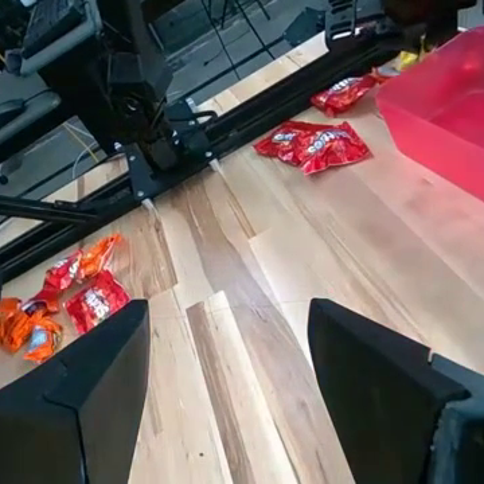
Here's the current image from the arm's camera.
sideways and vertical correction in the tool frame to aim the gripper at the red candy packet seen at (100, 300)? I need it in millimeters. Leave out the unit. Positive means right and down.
(-120, 186)
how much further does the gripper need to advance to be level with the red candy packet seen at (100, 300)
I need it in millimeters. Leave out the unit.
353
